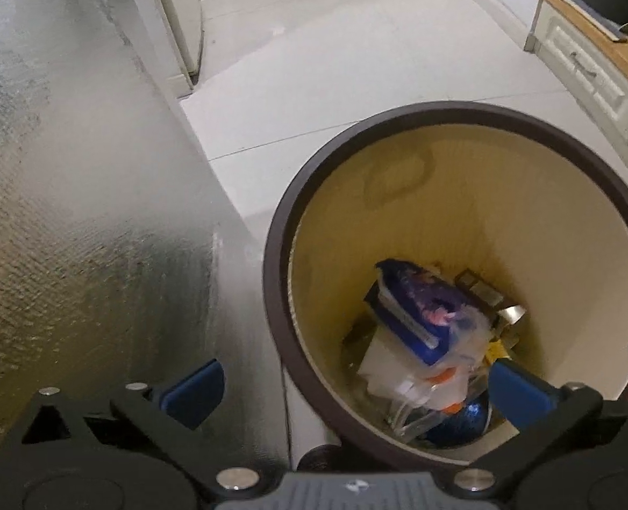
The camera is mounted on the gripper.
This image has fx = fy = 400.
Tell me the distance from the camera to point column 463, row 9. around 1215 mm
For point column 97, row 54 and point column 371, row 224, which is farther from the camera? point column 371, row 224
the depth at point column 335, row 250? around 312 mm
In this picture, how far from the camera is point column 327, row 310? around 334 mm
Give the depth of point column 138, row 42 relative to the camera. around 312 mm
